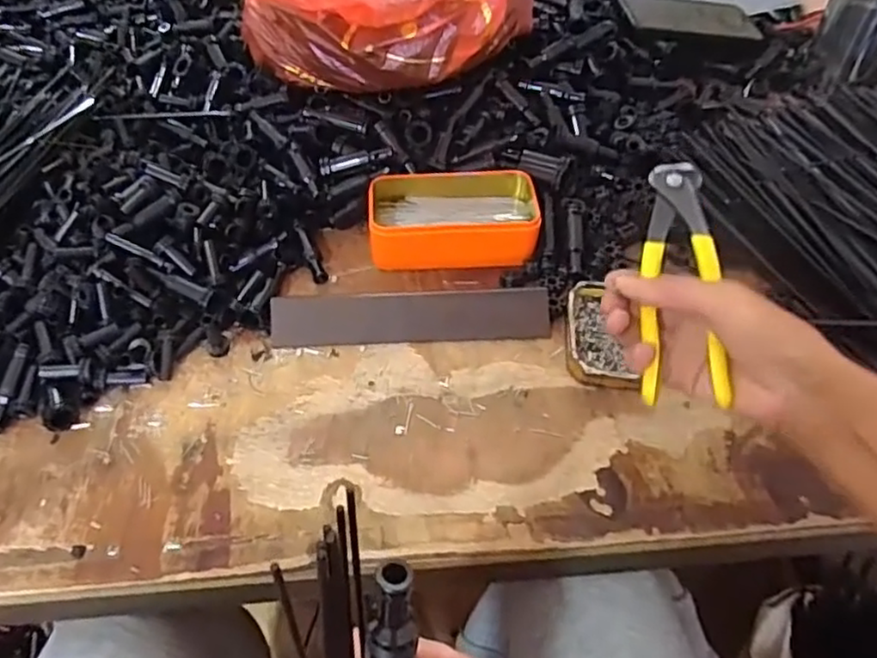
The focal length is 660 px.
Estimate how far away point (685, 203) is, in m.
0.407
